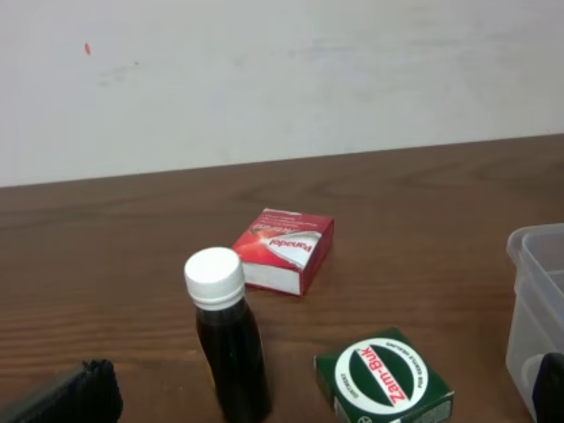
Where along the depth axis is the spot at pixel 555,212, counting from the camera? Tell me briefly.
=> About 0.43 m.
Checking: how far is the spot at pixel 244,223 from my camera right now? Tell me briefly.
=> Close to 0.48 m.
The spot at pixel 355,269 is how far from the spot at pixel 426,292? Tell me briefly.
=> Around 0.07 m, point to point.
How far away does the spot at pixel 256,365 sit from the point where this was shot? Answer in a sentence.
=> I'd estimate 0.25 m.
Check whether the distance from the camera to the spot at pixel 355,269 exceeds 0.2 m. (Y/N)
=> Y
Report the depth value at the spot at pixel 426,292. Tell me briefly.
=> 0.35 m or so.
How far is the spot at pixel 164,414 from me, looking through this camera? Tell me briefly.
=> Close to 0.28 m.
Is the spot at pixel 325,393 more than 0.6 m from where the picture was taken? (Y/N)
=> N
